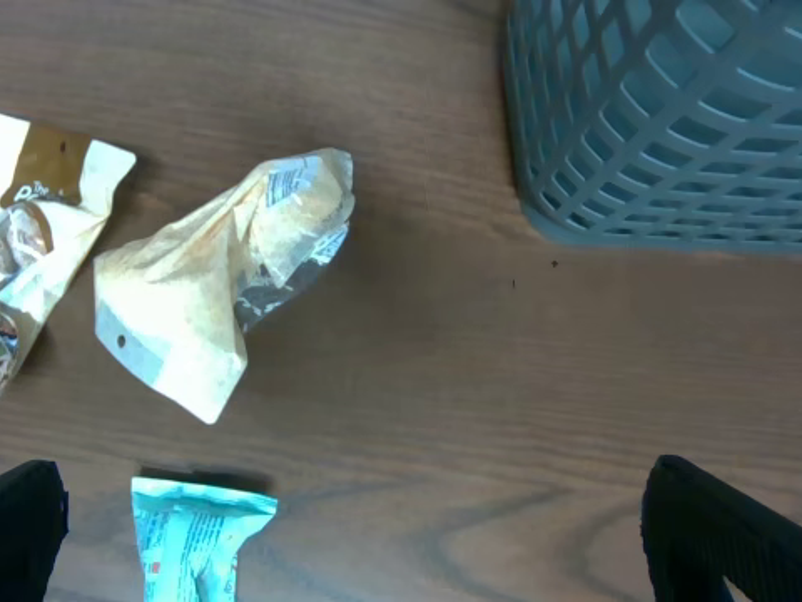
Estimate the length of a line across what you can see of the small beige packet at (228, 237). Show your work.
True span ~ 17.0 cm
Opposite edges: (132, 372), (285, 158)
Apparent span = sqrt((285 - 132)**2 + (372 - 158)**2) = 263 px
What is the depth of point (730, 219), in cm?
34.3
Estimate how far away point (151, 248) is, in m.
0.345
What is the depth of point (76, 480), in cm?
33.1
